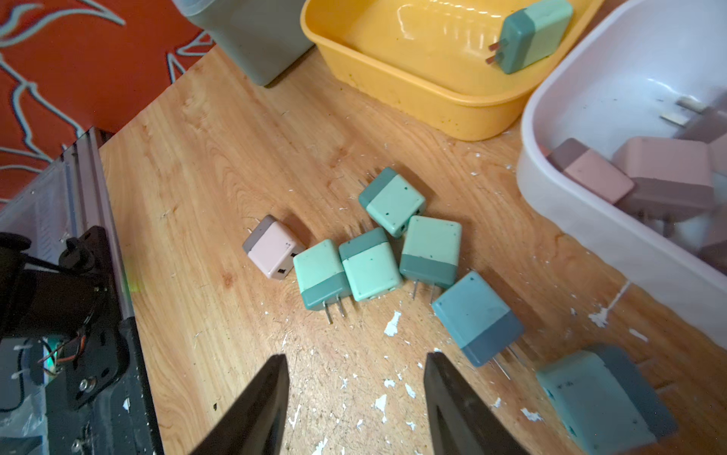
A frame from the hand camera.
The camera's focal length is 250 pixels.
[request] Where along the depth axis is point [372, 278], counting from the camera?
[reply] 200 mm
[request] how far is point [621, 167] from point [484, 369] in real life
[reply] 164 mm
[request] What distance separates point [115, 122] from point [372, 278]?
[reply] 570 mm
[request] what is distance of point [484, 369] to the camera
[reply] 182 mm
